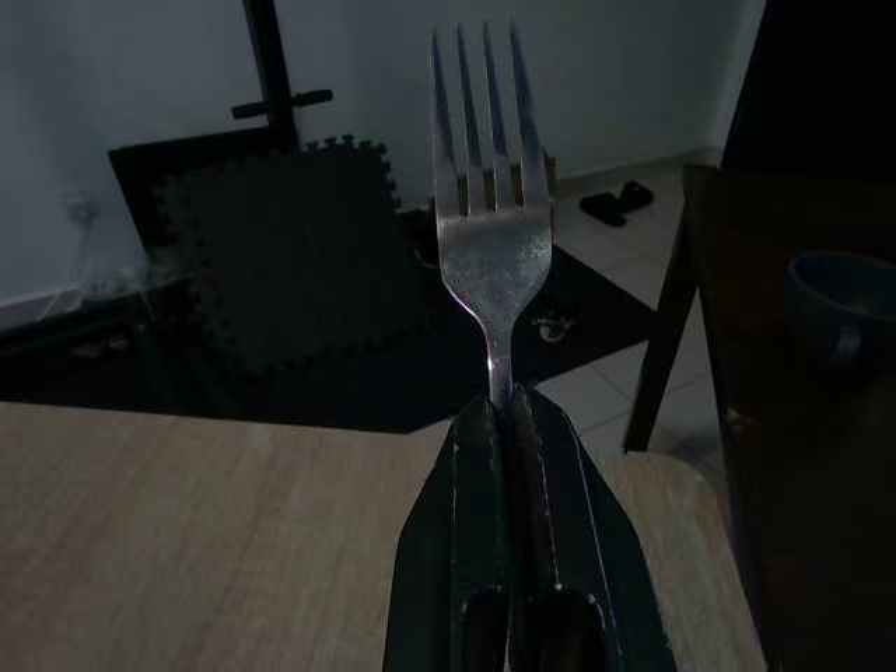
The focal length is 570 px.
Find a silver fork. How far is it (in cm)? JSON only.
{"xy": [493, 251], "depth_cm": 11.8}
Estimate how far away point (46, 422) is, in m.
0.349
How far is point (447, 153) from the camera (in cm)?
12.5
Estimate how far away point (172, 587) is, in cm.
26.4
